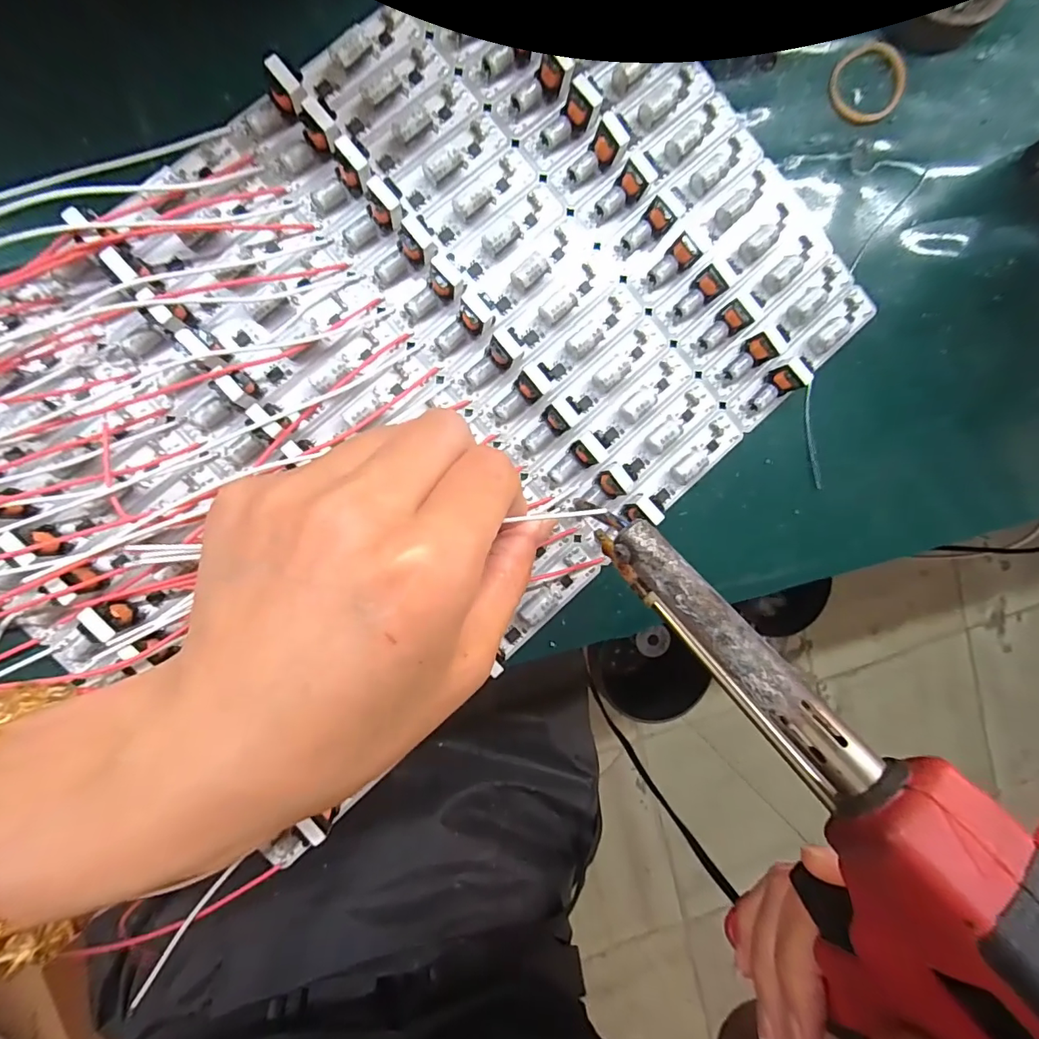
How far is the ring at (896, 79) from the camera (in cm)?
19.7
